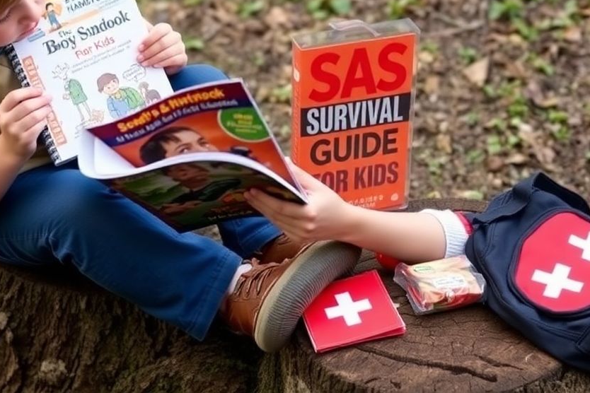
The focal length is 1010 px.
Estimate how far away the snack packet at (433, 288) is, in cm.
202.9
